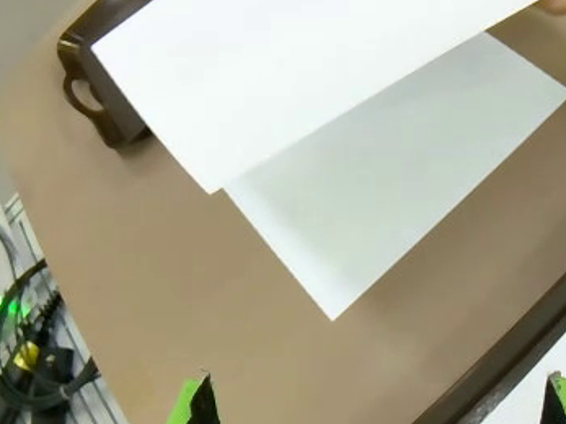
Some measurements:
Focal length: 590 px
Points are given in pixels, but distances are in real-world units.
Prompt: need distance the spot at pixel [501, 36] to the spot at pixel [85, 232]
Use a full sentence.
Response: The real-world distance between the spot at pixel [501, 36] and the spot at pixel [85, 232] is approximately 49.6 centimeters.

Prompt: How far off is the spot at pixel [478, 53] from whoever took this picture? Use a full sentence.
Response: The camera is separated from the spot at pixel [478, 53] by 53.1 centimeters.

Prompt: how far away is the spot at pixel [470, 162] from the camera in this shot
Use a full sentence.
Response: The spot at pixel [470, 162] lies at roughly 49.2 centimeters from the camera.

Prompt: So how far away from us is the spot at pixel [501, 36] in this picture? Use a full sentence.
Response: In this image, the depth of the spot at pixel [501, 36] is roughly 52.8 centimeters.

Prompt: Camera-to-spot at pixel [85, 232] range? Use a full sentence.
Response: The estimated depth of the spot at pixel [85, 232] from the camera is 65.4 centimeters.

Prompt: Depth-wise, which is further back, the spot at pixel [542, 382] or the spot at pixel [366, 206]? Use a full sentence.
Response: Comparing how far the spot at pixel [542, 382] and the spot at pixel [366, 206] are from the camera, the farther is the spot at pixel [366, 206].

